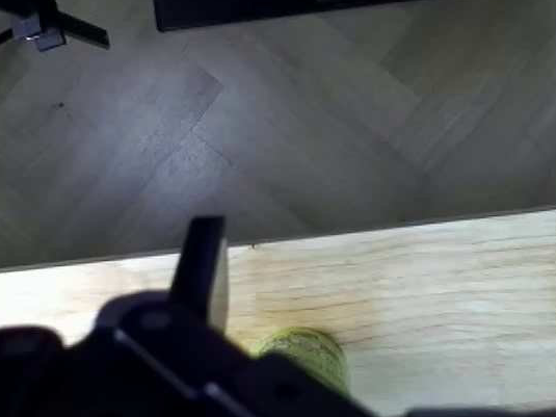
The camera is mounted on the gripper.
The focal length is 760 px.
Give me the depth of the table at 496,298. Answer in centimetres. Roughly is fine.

56 centimetres

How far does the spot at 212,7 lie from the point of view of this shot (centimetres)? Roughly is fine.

121 centimetres

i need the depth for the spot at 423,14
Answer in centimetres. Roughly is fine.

121 centimetres

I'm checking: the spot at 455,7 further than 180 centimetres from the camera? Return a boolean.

False

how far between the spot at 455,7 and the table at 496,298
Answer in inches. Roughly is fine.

30 inches

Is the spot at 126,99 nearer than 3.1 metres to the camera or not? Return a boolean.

True

